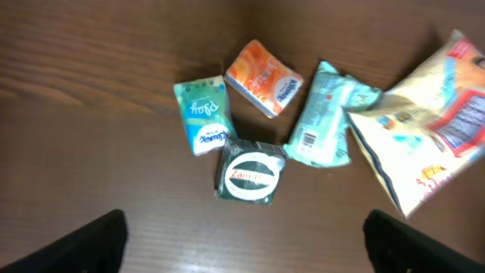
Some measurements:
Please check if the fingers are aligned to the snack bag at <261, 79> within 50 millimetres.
Yep
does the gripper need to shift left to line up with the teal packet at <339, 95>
Nope
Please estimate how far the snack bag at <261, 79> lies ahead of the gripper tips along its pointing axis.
192 millimetres
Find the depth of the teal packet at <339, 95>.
274 millimetres
